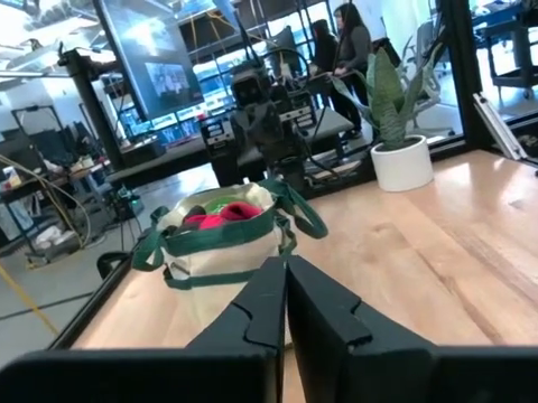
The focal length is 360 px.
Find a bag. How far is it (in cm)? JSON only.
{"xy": [212, 258], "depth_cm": 31.8}
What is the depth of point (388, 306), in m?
0.37
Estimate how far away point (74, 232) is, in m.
4.36
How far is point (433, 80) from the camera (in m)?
0.62
